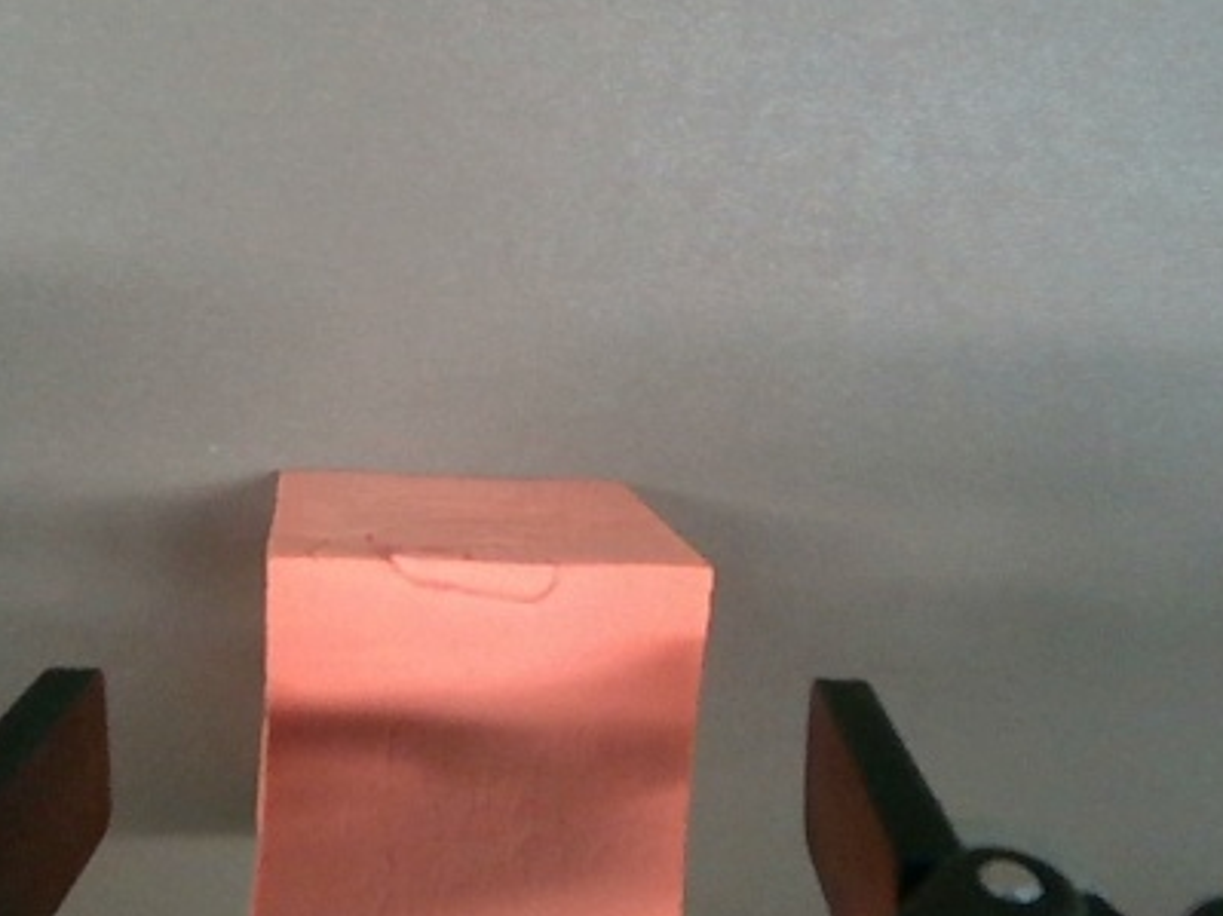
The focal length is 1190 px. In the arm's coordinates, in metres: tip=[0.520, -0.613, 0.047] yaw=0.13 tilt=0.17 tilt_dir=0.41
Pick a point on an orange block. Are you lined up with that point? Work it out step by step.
Orange block: at (479, 727)
Going straight down, the gripper lands at: (459, 746)
Gap right in the image ~ 0.002 m
Gap up in the image ~ 0.006 m
Image right, in the arm's axes = (cos(yaw), sin(yaw)) = (cos(0.13), sin(0.13)) = (0.992, 0.130)
Image up, in the arm's axes = (-sin(yaw), cos(yaw)) = (-0.130, 0.992)
Move = gap right * image right + gap up * image up = 0.002 * (0.992, 0.130) + 0.006 * (-0.130, 0.992) = (0.001, 0.006) m
Goal = tip + move = (0.520, -0.613) + (0.001, 0.006) = (0.521, -0.607) m
Distance to move = sqrt(0.001**2 + 0.006**2) = 0.006 m
Lined up (within 0.02 m)? 0.006 < 0.02, so yes
